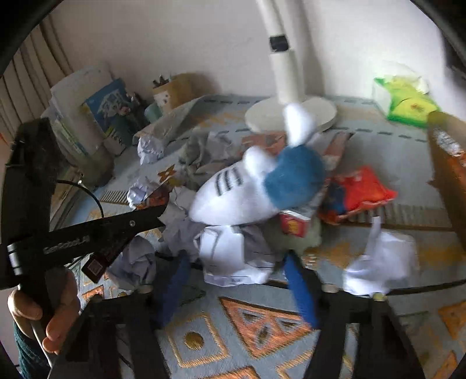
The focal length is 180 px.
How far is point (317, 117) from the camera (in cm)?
21.8
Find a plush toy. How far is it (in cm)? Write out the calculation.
Location: (262, 184)
Edge pixels: (242, 157), (289, 207)
Apparent size = √((289 - 242)² + (207 - 157)²) = 69 px
True size ≈ 3.4 cm
Distance = focal length · true size / apparent size = 180 · 3.4 / 69 = 8.9 cm
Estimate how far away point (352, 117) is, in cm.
22.2
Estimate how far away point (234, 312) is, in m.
0.116
